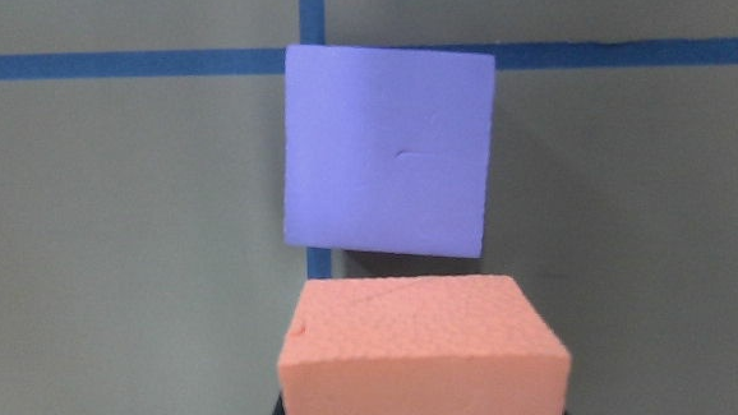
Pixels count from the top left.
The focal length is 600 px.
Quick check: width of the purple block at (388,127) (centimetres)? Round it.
6 cm

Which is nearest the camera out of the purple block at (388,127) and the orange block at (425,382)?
The orange block

